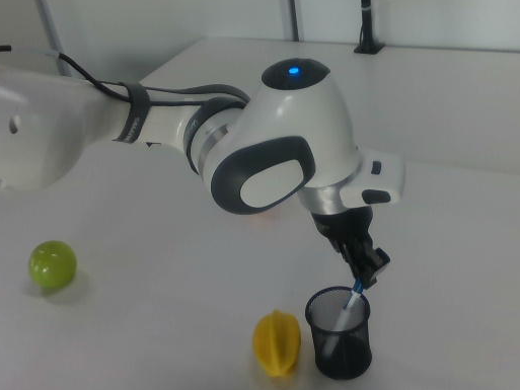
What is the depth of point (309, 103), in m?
0.613
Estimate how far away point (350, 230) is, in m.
0.741
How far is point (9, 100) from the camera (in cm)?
49.5
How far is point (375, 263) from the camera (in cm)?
75.6
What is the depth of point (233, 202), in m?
0.632
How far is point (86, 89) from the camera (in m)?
0.588
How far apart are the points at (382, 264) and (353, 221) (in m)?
0.074
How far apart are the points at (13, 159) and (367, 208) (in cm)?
40.7
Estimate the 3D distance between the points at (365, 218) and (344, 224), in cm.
3.0
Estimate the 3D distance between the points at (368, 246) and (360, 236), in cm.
2.1
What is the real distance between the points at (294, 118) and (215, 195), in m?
0.113
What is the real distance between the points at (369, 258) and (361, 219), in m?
0.061
